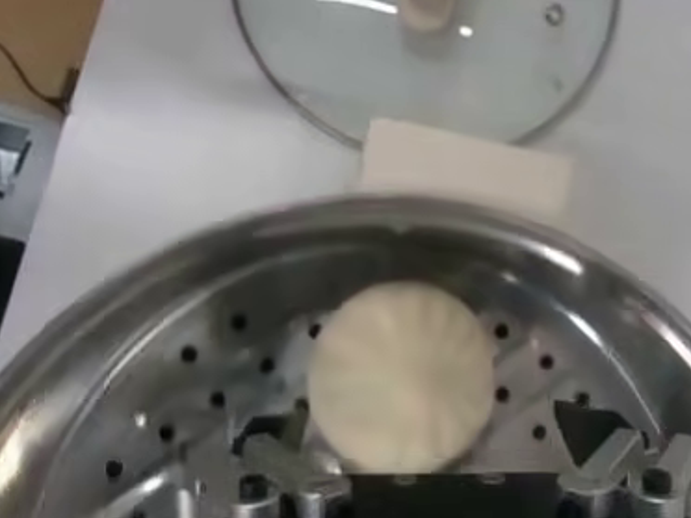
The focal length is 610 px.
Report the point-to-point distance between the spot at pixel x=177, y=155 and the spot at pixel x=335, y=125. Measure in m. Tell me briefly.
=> Around 0.11 m, point to point.
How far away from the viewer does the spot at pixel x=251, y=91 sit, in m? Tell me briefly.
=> 0.44 m from the camera.
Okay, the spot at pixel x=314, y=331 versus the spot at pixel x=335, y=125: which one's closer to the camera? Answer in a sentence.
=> The spot at pixel x=314, y=331 is closer to the camera.
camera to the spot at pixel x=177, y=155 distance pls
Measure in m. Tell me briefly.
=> Roughly 0.44 m.
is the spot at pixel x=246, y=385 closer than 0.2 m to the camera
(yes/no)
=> no
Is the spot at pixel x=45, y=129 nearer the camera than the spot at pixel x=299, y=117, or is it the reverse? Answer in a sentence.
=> The spot at pixel x=299, y=117 is closest.
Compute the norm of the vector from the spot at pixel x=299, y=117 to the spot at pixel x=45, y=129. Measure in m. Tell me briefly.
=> Around 0.70 m, point to point.
